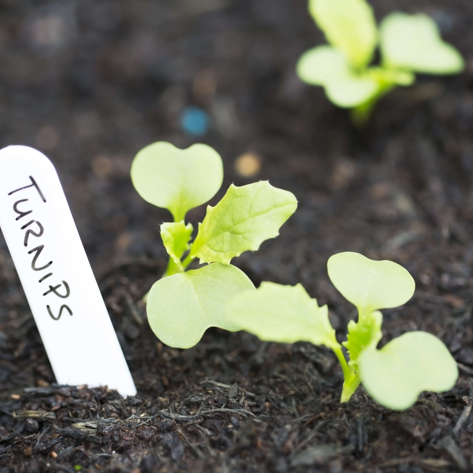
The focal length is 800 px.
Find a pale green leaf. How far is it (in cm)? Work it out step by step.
Location: (194, 303)
Edges: (151, 327), (244, 274)
Apparent span = √((244 − 151)² + (327 − 274)²) = 107 px
Real span ≈ 2.5 cm
Distance = focal length × real span ÷ apparent span = 800 × 2.5 ÷ 107 = 18.7 cm
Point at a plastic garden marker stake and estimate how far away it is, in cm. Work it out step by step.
Location: (56, 269)
Edges: (5, 148), (124, 395)
Apparent span = √((124 − 5)² + (395 − 148)²) = 274 px
Real span ≈ 6.7 cm
Distance = focal length × real span ÷ apparent span = 800 × 6.7 ÷ 274 = 19.6 cm
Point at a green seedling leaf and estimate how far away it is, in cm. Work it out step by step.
Location: (281, 315)
Edges: (229, 303), (335, 331)
Apparent span = √((335 − 229)² + (331 − 303)²) = 110 px
Real span ≈ 2.4 cm
Distance = focal length × real span ÷ apparent span = 800 × 2.4 ÷ 110 = 17.5 cm
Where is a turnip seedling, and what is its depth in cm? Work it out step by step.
Location: (362, 337)
Edges: (241, 292), (456, 373)
Apparent span = √((456 − 241)² + (373 − 292)²) = 230 px
Real span ≈ 5.0 cm
Distance = focal length × real span ÷ apparent span = 800 × 5.0 ÷ 230 = 17.4 cm
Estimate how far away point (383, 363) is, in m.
0.17
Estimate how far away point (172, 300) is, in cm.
19.1
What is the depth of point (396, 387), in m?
0.17
